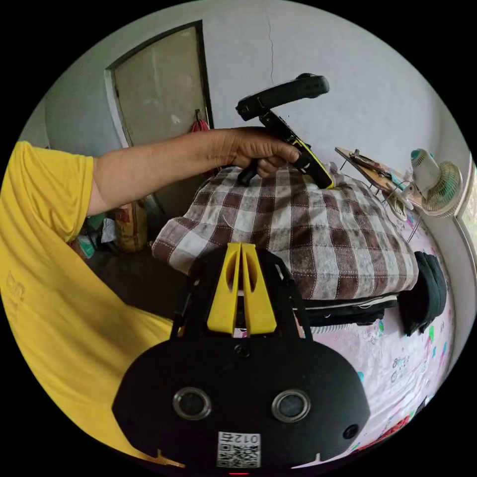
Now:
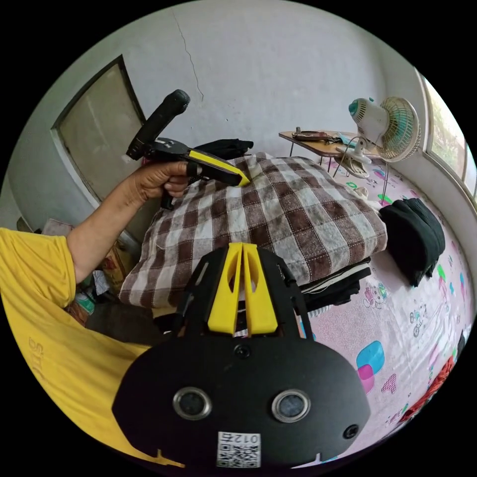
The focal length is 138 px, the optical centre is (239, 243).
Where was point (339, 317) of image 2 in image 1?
[338, 339]
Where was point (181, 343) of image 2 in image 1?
on the gripper
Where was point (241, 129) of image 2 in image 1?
[298, 129]
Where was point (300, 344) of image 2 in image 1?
on the gripper
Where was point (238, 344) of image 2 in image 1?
on the gripper
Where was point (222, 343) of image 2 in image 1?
on the gripper
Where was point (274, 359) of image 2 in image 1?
on the gripper
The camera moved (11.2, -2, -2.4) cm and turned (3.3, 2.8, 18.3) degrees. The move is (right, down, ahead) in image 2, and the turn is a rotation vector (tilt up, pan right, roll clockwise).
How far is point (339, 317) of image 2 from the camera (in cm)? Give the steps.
Same point in image 1: (338, 339)
Lens distortion: too large to triangulate
Depth ≈ 46.3 cm
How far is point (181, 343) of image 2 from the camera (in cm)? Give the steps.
Same point in image 1: it moves with the camera, so can't triangulate
Depth ≈ 4.5 cm
